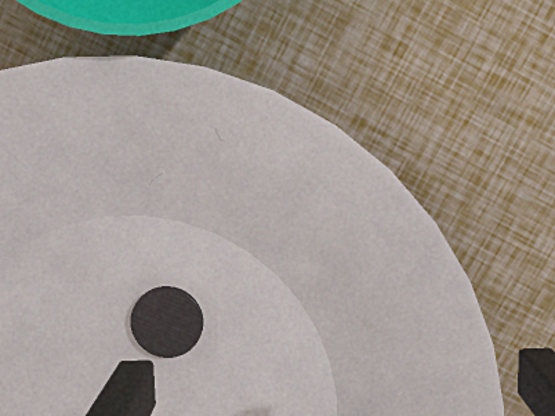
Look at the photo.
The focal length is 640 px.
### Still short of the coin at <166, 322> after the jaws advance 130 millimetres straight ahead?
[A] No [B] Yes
[A]

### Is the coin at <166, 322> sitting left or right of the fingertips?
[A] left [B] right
[A]

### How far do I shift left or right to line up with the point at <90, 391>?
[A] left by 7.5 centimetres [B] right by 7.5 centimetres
[A]

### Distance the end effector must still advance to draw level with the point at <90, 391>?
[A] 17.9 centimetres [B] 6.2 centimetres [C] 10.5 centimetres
[B]

